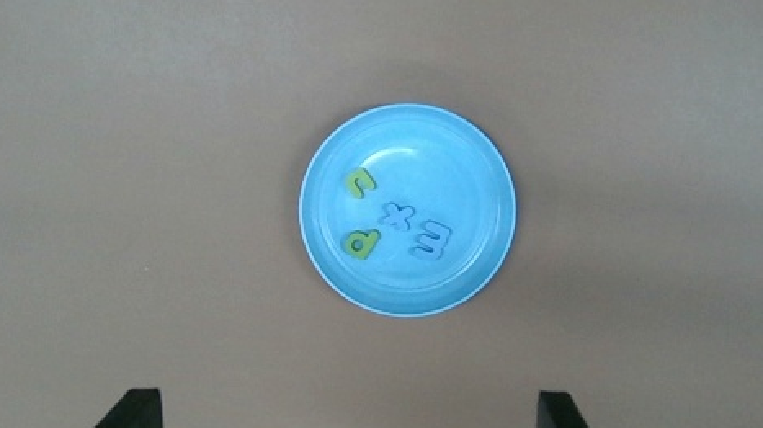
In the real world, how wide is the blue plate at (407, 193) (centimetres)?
Somewhere near 20.0 centimeters.
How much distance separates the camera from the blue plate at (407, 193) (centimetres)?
Around 60.2 centimeters.
